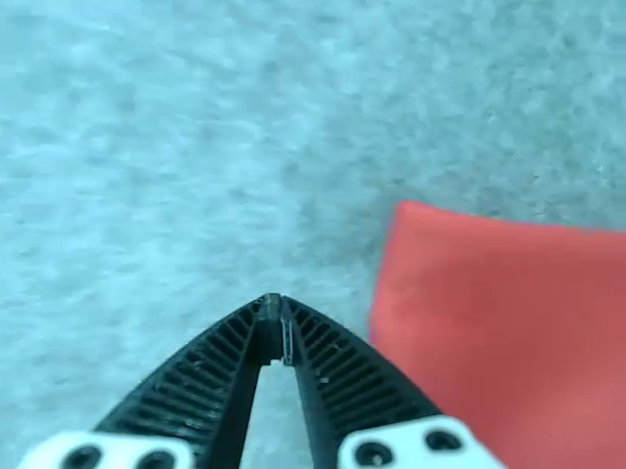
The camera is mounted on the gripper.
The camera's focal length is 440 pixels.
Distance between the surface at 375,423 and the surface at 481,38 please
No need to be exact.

0.11 metres.

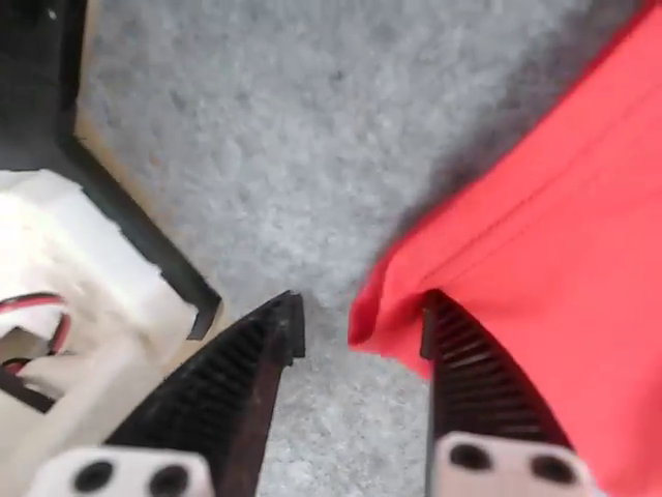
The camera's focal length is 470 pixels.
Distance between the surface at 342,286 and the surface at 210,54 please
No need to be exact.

0.06 metres.

